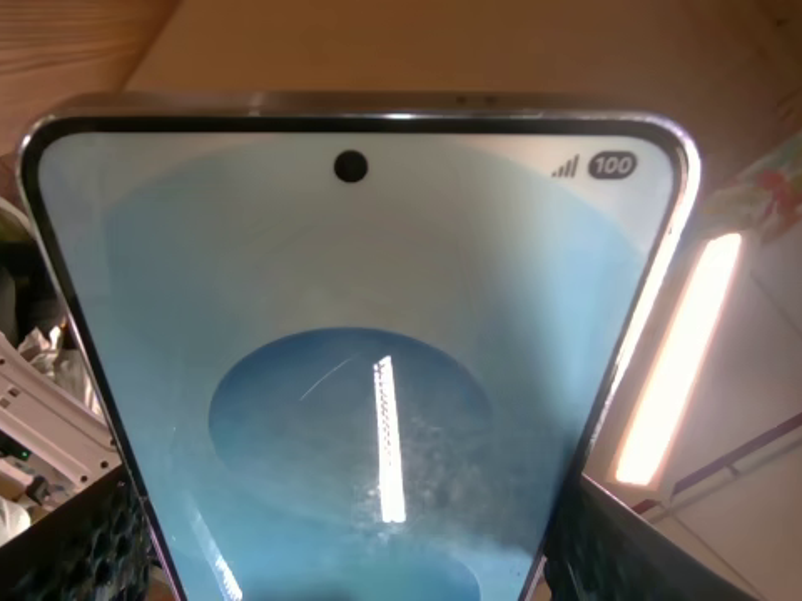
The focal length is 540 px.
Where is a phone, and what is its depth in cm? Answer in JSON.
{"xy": [358, 269], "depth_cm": 6.3}
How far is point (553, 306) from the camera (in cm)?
6.5
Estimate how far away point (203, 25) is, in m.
0.803
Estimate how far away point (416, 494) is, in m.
0.084
